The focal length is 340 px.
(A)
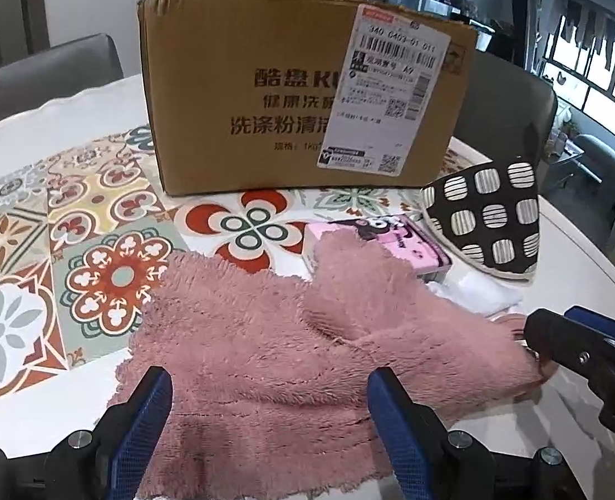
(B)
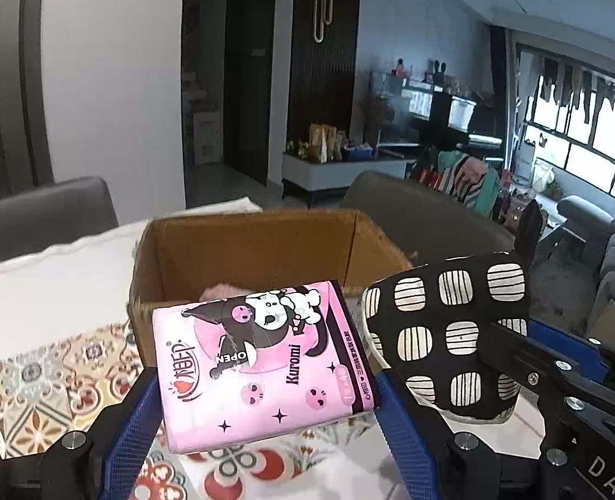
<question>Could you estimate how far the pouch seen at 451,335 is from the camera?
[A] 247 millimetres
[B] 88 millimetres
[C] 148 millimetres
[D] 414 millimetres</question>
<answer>[C]</answer>
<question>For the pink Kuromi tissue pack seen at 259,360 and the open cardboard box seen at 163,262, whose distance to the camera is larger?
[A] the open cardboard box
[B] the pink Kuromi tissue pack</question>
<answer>[A]</answer>
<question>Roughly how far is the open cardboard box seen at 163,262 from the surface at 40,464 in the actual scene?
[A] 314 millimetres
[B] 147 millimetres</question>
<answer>[A]</answer>
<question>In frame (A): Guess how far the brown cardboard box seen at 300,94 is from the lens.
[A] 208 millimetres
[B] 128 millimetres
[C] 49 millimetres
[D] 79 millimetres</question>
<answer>[A]</answer>
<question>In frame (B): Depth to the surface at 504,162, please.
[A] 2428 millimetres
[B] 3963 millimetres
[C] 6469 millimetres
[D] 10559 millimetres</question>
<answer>[B]</answer>
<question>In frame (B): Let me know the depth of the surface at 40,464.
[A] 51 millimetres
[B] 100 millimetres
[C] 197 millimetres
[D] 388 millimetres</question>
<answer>[A]</answer>
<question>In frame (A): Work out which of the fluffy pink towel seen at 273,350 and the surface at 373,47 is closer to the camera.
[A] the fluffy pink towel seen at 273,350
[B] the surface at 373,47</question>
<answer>[A]</answer>
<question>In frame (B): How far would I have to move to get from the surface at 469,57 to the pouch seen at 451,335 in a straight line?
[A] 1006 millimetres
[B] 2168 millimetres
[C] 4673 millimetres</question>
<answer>[C]</answer>
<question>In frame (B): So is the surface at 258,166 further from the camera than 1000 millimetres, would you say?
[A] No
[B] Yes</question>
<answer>[B]</answer>
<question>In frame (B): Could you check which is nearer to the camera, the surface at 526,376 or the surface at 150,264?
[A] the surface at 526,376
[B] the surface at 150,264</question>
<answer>[A]</answer>
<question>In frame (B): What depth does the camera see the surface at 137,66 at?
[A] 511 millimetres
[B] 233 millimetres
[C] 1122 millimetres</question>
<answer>[C]</answer>
